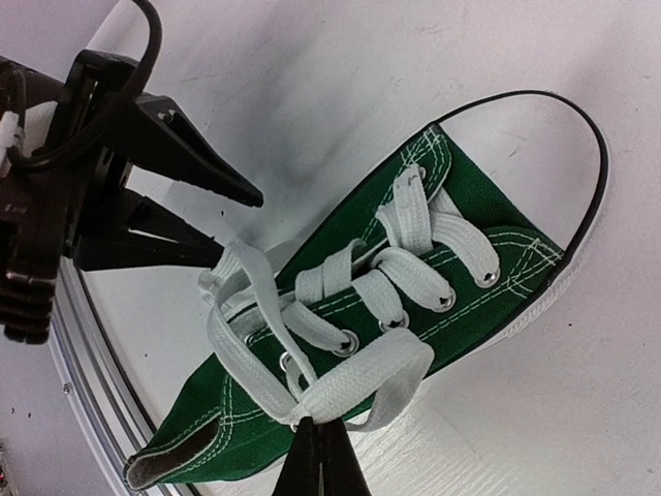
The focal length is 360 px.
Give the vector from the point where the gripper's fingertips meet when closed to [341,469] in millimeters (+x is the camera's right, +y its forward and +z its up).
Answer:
(2, -28, 4)

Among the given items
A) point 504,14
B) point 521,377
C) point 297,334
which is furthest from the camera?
point 504,14

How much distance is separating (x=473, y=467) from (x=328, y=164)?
0.560 feet

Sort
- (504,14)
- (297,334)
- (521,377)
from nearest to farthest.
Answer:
(297,334), (521,377), (504,14)

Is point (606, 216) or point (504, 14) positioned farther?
point (504, 14)

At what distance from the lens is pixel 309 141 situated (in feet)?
0.65

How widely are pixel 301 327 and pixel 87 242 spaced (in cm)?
10.4

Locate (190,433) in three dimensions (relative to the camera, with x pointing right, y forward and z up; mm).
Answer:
(-59, 138, -83)

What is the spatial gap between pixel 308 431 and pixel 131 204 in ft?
0.49

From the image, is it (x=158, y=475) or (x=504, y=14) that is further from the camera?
(x=504, y=14)

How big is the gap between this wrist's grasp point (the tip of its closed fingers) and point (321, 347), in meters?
0.03

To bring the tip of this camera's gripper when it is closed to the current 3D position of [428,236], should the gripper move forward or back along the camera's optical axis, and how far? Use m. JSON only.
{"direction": "forward", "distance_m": 0.017}

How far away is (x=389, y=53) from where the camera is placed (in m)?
0.18

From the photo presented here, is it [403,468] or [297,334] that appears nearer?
[297,334]

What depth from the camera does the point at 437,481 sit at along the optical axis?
140 millimetres

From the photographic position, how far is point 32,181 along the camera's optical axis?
7.5 cm

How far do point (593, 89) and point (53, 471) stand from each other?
593mm

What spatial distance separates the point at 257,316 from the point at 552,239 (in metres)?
0.10

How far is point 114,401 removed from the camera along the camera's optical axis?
0.773 ft

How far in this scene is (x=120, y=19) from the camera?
37.0 cm

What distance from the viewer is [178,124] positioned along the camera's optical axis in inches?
6.53

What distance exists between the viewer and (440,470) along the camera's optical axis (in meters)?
0.14

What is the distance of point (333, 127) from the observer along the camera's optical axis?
19.2 cm

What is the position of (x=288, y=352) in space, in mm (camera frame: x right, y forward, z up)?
(-11, 112, -34)

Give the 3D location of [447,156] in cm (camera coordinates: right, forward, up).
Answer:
(4.5, 12.0, 3.3)

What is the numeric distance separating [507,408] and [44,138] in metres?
0.23

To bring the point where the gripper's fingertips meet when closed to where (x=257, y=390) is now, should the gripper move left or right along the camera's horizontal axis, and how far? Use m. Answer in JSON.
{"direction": "left", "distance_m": 0.022}
